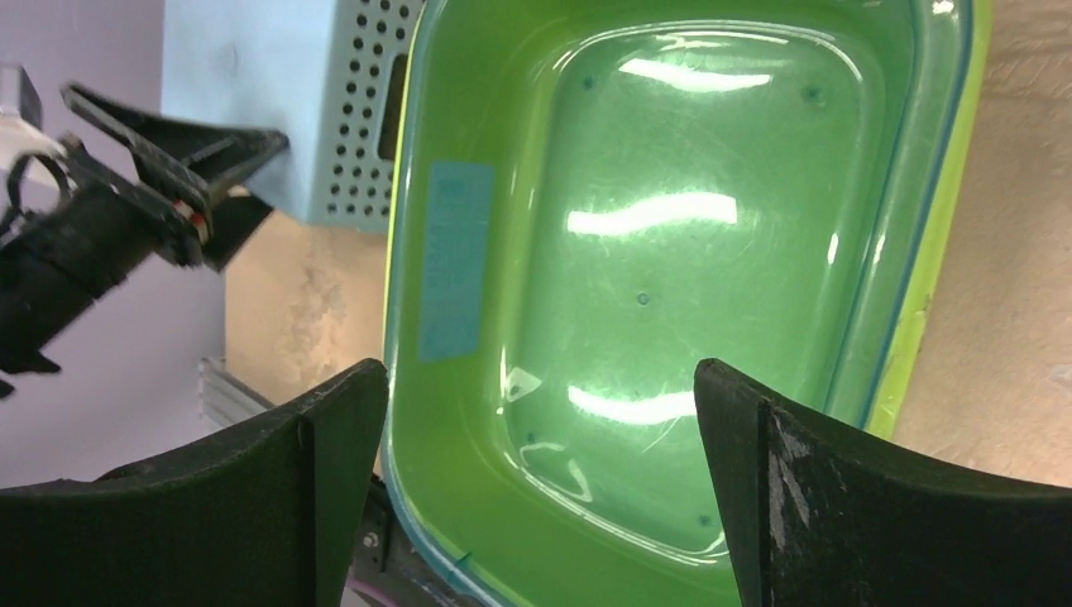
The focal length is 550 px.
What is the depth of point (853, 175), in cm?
25.7
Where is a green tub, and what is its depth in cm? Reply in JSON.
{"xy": [683, 158], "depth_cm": 30.7}
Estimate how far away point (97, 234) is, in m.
0.334
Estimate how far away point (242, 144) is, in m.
0.383
